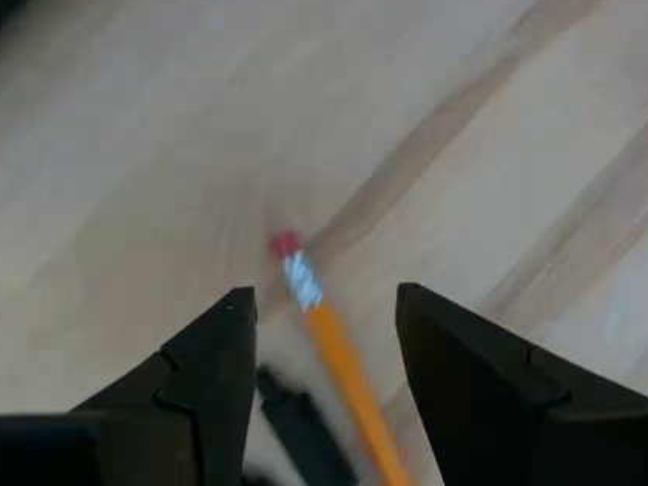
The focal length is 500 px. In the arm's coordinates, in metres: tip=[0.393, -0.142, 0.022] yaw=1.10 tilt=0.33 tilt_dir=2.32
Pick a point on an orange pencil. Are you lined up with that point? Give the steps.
Orange pencil: at (318, 340)
Spot straight below the gripper: (303, 280)
Error right in the picture: about 0.004 m
Error up in the picture: about -0.016 m
Picture right, in the arm's axes = (cos(yaw), sin(yaw)) = (cos(1.10), sin(1.10)) = (0.454, 0.891)
Picture up, in the arm's axes = (-sin(yaw), cos(yaw)) = (-0.891, 0.454)
Move = error right * picture right + error up * picture up = 0.004 * (0.454, 0.891) + (-0.016) * (-0.891, 0.454) = (0.016, -0.004) m
Target = tip + move = (0.393, -0.142) + (0.016, -0.004) = (0.409, -0.146) m
Distance to move = sqrt(0.016^2 + (-0.004)^2) = 0.016 m
Lined up (within 0.02 m)? 0.016 < 0.02, so yes
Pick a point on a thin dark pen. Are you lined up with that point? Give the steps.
Thin dark pen: at (297, 409)
Spot straight below the gripper: (303, 280)
Error right in the picture: about -0.002 m
Error up in the picture: about -0.035 m
Picture right, in the arm's axes = (cos(yaw), sin(yaw)) = (cos(1.10), sin(1.10)) = (0.454, 0.891)
Picture up, in the arm's axes = (-sin(yaw), cos(yaw)) = (-0.891, 0.454)
Move = error right * picture right + error up * picture up = -0.002 * (0.454, 0.891) + (-0.035) * (-0.891, 0.454) = (0.030, -0.018) m
Target = tip + move = (0.393, -0.142) + (0.030, -0.018) = (0.423, -0.160) m
Distance to move = sqrt(0.030^2 + (-0.018)^2) = 0.035 m
Lined up (within 0.02 m)? 0.035 >= 0.02, so no
